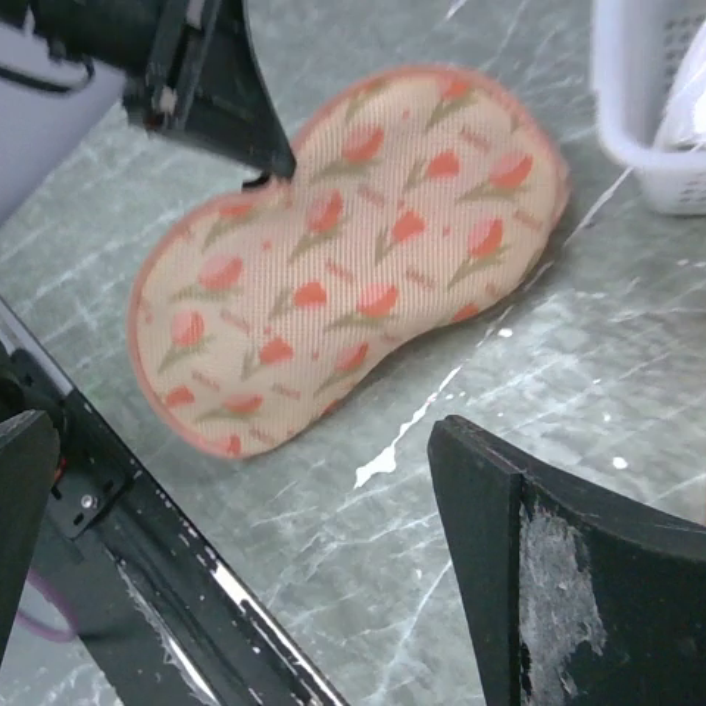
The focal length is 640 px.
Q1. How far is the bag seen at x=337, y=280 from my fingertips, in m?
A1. Roughly 0.275 m

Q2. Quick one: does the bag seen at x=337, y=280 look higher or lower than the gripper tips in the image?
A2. Higher

